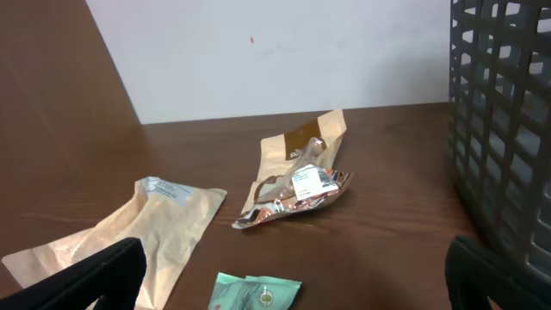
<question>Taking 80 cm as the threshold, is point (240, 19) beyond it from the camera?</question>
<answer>No</answer>
